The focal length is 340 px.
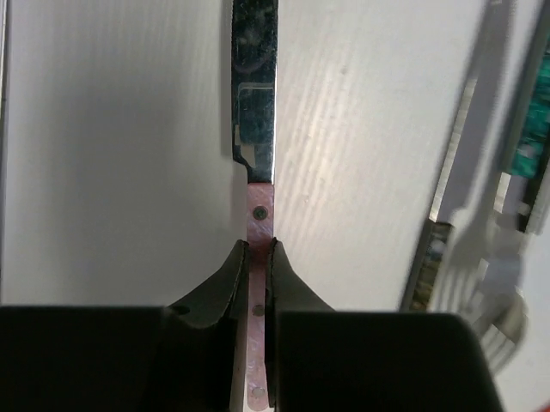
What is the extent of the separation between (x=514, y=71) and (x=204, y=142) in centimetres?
15.3

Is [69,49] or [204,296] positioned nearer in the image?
[204,296]

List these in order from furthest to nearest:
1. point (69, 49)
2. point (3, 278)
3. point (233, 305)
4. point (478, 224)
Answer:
point (478, 224)
point (3, 278)
point (69, 49)
point (233, 305)

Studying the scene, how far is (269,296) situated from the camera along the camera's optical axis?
87mm

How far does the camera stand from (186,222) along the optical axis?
159 millimetres

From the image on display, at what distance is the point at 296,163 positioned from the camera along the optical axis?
0.523 feet

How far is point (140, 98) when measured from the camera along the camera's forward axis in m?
0.141

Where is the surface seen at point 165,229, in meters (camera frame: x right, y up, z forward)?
(-0.052, -0.009, 0.158)

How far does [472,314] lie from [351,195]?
111 millimetres

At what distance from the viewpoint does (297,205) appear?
165 mm

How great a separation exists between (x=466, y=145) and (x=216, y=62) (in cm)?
12.8

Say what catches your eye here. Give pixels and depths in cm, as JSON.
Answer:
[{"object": "pink-handled knife", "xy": [254, 94], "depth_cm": 12.5}]

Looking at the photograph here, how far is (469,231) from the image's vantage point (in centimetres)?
18.3

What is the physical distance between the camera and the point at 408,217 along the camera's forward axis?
176mm

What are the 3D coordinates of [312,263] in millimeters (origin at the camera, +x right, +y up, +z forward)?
(19, -27, 175)

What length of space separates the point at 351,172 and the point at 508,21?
0.100 meters

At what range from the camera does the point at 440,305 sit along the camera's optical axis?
194mm

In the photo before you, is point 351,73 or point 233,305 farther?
point 351,73
